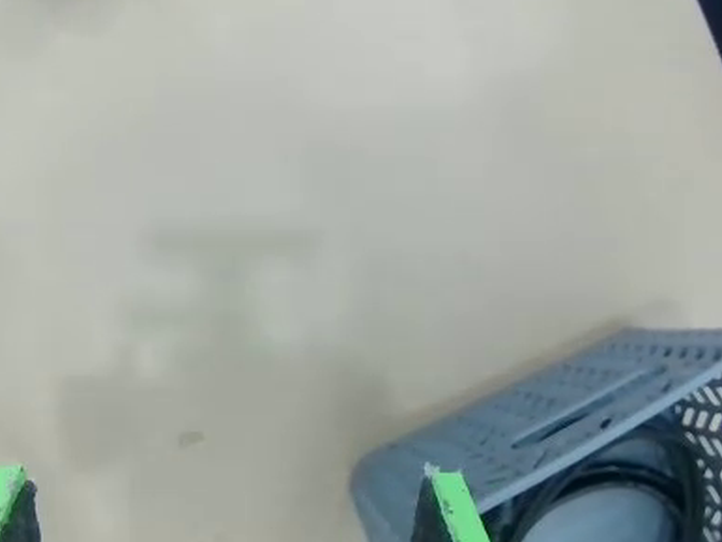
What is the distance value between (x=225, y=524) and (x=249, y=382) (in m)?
0.075

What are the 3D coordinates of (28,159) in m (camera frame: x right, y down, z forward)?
(-0.160, -0.056, 0.302)

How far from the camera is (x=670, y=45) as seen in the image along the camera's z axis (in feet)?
1.311

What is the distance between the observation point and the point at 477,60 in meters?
0.363

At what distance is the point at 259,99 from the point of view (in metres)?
0.332

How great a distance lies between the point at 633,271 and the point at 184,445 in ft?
0.893

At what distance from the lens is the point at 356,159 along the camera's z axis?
344 millimetres

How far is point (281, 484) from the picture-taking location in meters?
0.331

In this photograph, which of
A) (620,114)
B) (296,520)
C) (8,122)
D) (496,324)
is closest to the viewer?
(8,122)

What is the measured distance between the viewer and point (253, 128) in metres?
0.331

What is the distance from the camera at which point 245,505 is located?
0.326m

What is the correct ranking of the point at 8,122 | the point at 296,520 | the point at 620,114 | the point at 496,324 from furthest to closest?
the point at 620,114, the point at 496,324, the point at 296,520, the point at 8,122

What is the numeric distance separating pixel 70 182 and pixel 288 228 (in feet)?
0.362

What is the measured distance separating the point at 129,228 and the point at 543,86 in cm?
24.0

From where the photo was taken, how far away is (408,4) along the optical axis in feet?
1.159

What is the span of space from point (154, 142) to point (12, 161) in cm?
7.2

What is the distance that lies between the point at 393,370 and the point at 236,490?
0.100m

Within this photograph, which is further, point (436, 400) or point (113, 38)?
point (436, 400)

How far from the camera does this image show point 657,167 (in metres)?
0.393

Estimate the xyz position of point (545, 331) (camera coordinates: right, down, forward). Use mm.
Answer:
(103, 33, 370)

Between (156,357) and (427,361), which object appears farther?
(427,361)

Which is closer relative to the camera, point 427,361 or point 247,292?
point 247,292

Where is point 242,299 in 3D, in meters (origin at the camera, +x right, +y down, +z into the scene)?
(-0.058, 0.014, 0.328)
